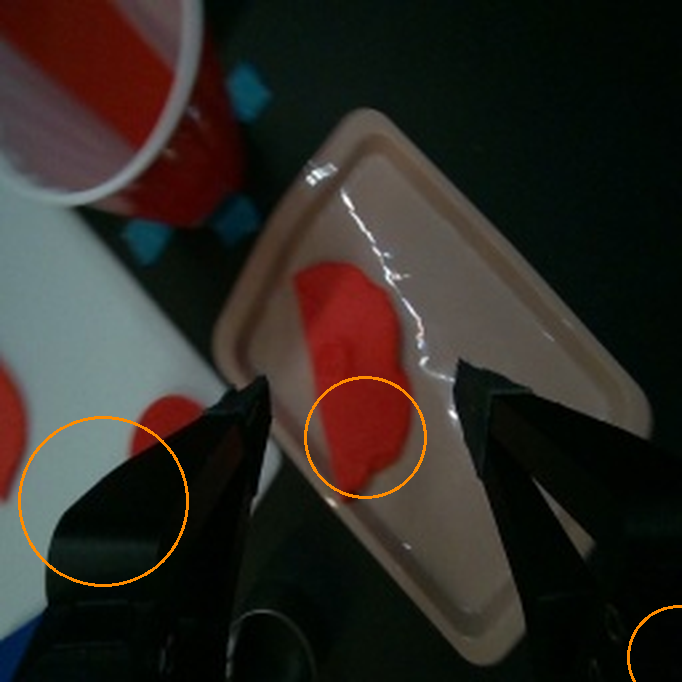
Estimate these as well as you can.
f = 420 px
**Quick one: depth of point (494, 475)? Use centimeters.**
about 12.0 cm

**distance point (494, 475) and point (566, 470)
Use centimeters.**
about 3.6 cm

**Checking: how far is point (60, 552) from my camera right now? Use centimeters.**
about 7.0 cm

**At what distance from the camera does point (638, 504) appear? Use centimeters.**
about 7.1 cm

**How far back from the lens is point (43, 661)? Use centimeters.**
about 6.5 cm

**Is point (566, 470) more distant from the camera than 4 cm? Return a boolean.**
true

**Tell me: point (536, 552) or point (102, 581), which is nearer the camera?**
point (102, 581)

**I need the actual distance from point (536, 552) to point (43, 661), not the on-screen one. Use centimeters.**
about 10.5 cm

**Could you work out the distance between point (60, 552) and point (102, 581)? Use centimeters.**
about 0.8 cm

